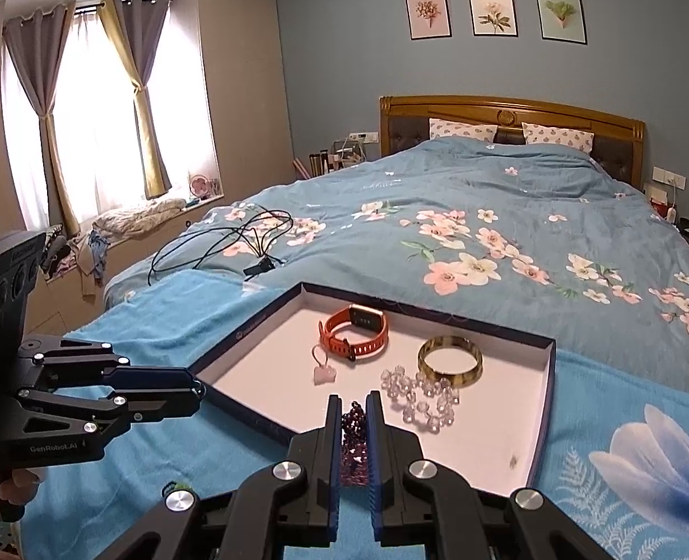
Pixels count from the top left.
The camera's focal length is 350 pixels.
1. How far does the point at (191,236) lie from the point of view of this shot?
Roughly 41.0in from the viewpoint.
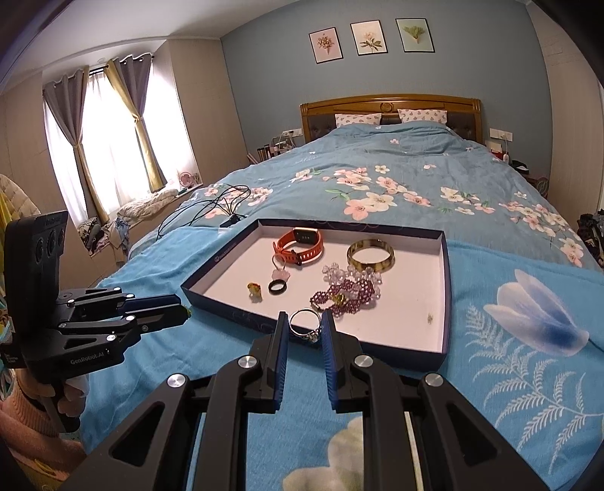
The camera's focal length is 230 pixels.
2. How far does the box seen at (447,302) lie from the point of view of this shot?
Roughly 7.0in from the viewpoint.
